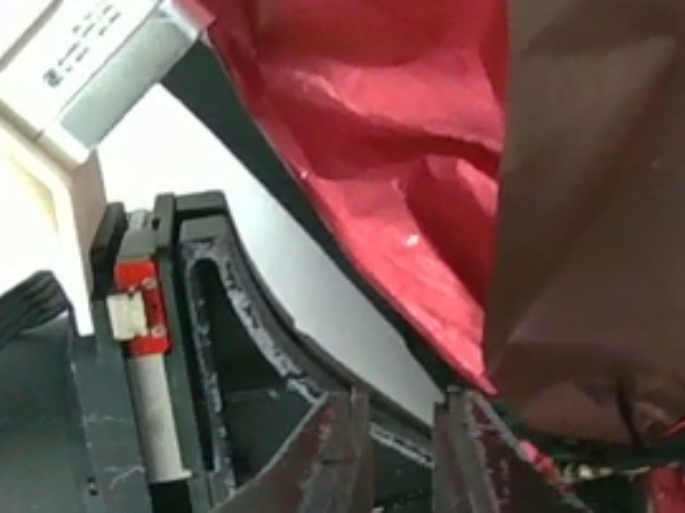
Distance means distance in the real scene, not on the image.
Calculate the distance from the spot at (635,69) to the spot at (645,501). Tell me briefly.
Answer: Approximately 10.1 cm.
Calculate the distance from the spot at (633,448) to the spot at (84,448). Tell me briefly.
Answer: Approximately 11.3 cm.
Calculate the distance from the spot at (527,286) to the spot at (109,24). Tell me briefly.
Answer: Approximately 8.7 cm.
25 cm: is the spot at (527,286) farther than that from the camera? True or false?
Answer: false
